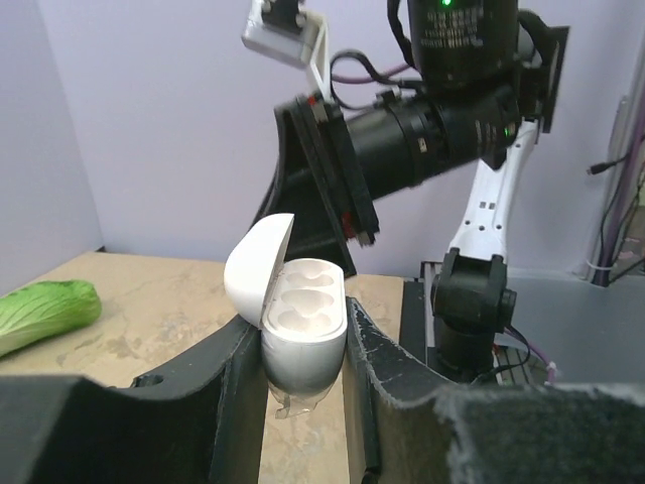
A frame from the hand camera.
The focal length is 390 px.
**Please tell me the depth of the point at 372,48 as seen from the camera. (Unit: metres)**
I'd say 0.64 m.

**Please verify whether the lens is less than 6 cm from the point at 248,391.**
no

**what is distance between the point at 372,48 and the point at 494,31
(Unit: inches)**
I'd say 19 in.

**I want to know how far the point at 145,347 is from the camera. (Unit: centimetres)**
Close to 55 cm.

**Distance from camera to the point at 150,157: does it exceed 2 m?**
no

